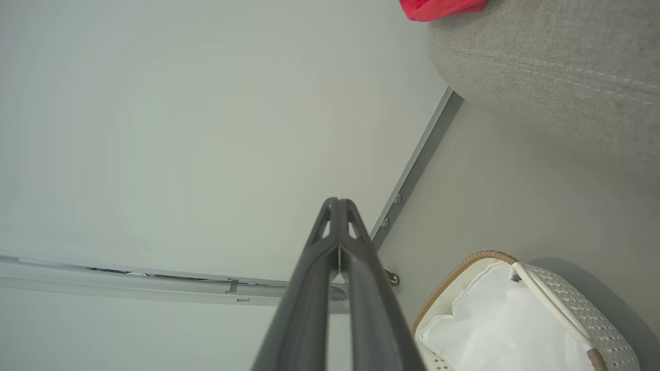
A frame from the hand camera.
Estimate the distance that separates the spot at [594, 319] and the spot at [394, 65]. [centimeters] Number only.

56.5

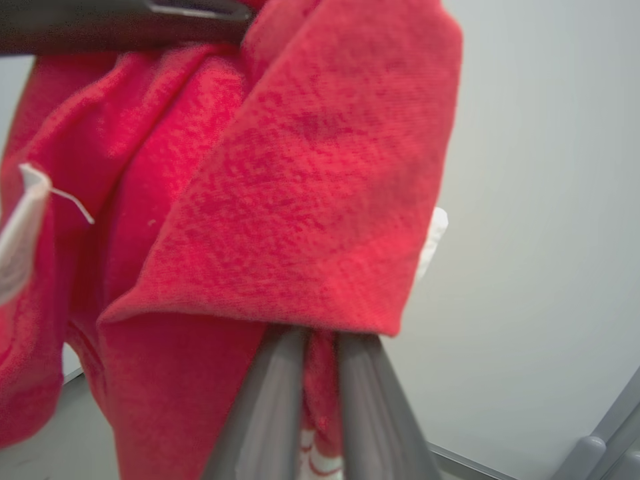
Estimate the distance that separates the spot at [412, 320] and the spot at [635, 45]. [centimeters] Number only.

48.6

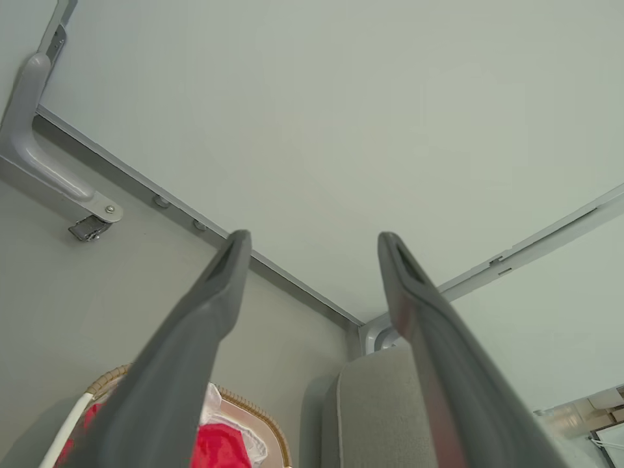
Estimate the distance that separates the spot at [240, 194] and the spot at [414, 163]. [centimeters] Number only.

36.2

